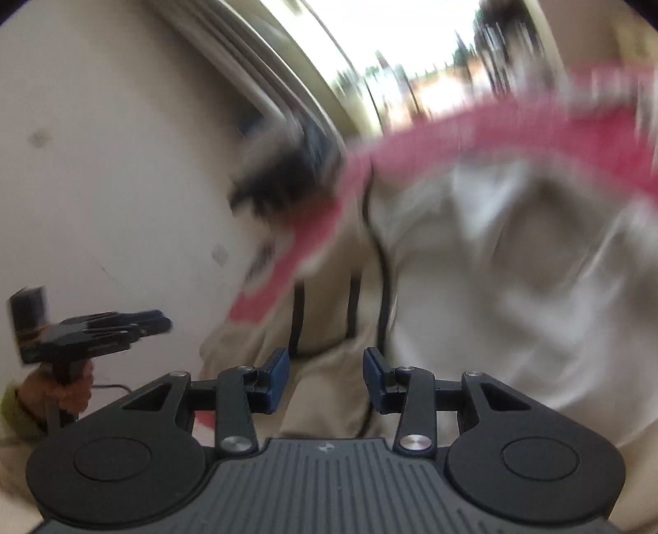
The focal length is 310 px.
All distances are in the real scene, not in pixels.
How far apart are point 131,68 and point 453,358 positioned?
1.753 m

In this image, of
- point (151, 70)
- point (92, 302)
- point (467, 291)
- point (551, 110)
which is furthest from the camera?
point (151, 70)

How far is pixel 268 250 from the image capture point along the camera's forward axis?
0.727m

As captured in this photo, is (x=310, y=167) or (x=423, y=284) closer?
(x=423, y=284)

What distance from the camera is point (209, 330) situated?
1.339 metres

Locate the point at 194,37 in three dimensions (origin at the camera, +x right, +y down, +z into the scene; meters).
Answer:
(-0.739, -1.330, 1.146)

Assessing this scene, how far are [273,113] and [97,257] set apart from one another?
3.717 feet

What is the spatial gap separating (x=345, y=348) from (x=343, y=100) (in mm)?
2031

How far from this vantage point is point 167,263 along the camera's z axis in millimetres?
1204

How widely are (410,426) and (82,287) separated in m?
1.247

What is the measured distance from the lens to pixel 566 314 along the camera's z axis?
0.788ft

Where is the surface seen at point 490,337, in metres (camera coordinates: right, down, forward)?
(0.172, 0.061, 0.290)

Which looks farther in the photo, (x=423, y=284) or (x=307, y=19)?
(x=307, y=19)

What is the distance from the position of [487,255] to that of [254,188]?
591 mm

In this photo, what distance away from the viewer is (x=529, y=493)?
3.7 centimetres

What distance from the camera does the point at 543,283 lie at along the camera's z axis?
276 millimetres

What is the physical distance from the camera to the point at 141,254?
3.612ft

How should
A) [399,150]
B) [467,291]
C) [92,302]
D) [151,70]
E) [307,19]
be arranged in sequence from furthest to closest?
[307,19]
[151,70]
[92,302]
[399,150]
[467,291]

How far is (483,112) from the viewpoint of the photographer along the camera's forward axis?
22.84 inches

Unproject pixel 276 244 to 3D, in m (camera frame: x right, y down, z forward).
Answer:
(-0.128, -0.088, 0.725)

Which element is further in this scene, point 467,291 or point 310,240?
point 310,240

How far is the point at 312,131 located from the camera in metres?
0.757

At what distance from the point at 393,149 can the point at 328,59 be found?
5.703ft
